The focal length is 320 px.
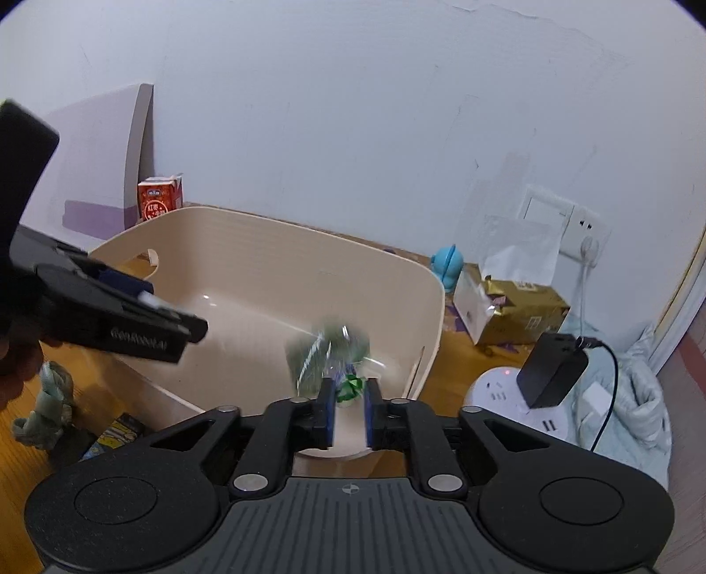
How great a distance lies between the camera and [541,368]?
257mm

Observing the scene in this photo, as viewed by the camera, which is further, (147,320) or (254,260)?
(254,260)

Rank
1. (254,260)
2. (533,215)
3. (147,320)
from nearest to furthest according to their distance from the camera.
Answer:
(147,320) < (254,260) < (533,215)

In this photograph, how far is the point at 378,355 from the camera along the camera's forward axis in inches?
12.97

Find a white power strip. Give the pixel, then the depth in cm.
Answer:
(518, 399), 27.7 cm

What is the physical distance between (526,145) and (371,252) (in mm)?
346

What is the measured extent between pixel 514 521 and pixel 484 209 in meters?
0.52

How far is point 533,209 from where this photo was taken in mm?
451

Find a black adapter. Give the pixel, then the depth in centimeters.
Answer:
[552, 371], 24.1 centimeters

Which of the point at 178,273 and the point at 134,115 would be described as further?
the point at 134,115

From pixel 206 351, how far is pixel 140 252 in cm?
12.6

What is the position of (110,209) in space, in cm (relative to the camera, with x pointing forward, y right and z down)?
(60.4, -56.1, -24.1)

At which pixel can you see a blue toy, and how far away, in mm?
[446, 267], 443 mm

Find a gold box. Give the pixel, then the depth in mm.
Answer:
(516, 318), 356 mm

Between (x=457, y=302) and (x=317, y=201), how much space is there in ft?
1.01

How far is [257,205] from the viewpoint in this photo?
61.2 centimetres

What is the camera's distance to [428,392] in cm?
31.5

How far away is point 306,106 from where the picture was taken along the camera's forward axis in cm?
47.8

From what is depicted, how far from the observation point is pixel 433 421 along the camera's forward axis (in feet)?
0.27

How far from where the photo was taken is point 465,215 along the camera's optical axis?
50.0 centimetres

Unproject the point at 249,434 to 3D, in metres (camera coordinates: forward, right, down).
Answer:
(0.084, -0.027, 0.034)
